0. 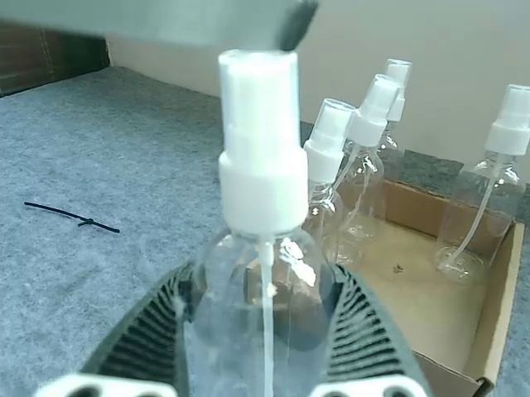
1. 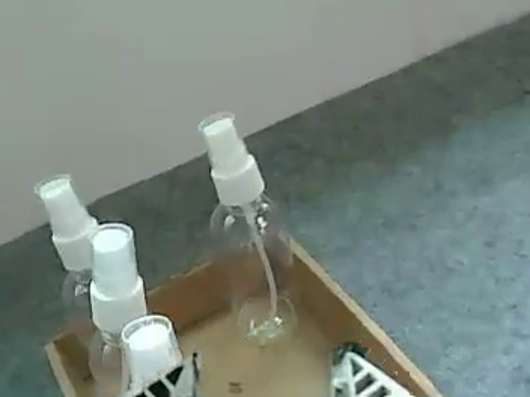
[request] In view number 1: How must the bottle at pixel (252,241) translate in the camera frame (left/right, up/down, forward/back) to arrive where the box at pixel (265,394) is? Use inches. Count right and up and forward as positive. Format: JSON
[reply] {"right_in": 0.3, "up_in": -3.3, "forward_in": 1.0}
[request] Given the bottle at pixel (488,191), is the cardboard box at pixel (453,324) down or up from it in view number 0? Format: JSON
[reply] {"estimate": "down"}
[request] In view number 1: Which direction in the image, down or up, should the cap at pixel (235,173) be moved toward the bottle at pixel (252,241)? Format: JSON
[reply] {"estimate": "down"}
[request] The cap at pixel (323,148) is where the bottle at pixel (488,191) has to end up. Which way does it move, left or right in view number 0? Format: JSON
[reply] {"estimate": "left"}
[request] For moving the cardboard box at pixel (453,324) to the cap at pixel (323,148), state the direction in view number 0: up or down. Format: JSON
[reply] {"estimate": "up"}
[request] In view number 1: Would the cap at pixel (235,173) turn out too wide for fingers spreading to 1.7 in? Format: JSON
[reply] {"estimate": false}
